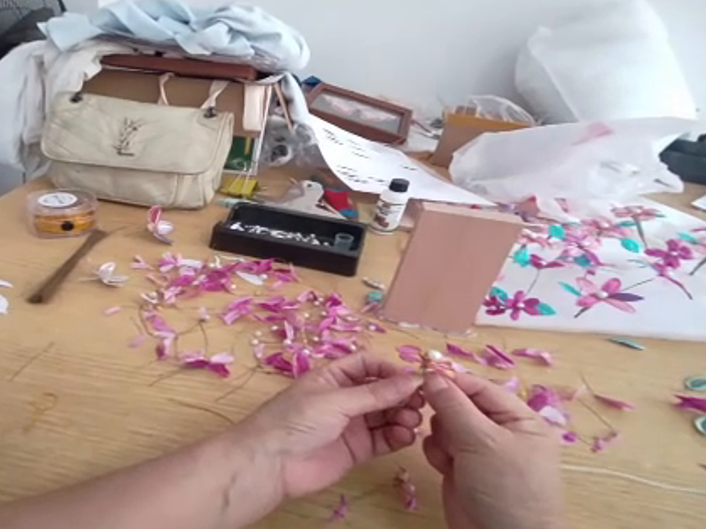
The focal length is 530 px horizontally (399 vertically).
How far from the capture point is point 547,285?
552 millimetres

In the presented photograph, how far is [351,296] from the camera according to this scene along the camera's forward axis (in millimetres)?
526

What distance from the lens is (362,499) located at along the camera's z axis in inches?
13.56

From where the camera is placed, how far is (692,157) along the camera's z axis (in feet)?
3.642

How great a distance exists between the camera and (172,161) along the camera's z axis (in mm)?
571

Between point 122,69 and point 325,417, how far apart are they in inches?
24.11

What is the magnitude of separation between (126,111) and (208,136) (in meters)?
0.110

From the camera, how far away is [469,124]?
882 millimetres

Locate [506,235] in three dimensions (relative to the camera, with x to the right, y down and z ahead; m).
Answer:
(0.114, -0.033, 0.441)

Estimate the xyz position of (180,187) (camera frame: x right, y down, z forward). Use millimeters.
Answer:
(-207, -122, 598)

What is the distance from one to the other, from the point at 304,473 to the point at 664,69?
1.168 metres

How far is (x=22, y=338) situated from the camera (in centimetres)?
38.8

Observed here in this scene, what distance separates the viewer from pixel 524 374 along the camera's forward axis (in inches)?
19.04

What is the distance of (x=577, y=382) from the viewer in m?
0.489

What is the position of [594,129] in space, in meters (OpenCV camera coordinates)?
(0.332, -0.258, 0.805)
